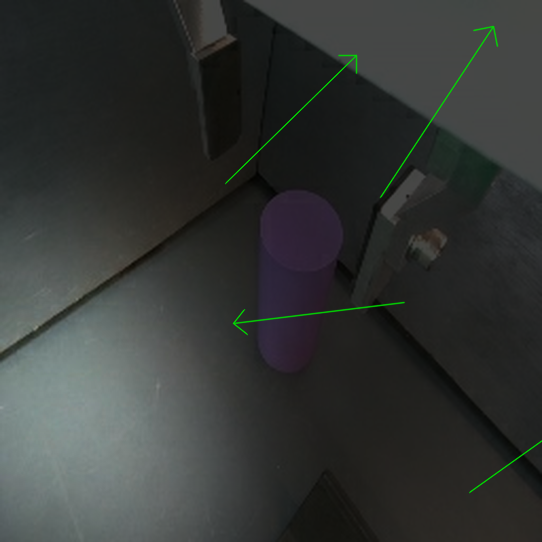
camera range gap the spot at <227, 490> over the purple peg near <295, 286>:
3.1 centimeters
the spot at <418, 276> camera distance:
27.1 centimeters
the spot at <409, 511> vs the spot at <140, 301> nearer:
the spot at <409, 511>
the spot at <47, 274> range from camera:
26.4 centimeters
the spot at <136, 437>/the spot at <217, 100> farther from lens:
the spot at <136, 437>
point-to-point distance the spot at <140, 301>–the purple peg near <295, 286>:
15.9 centimeters
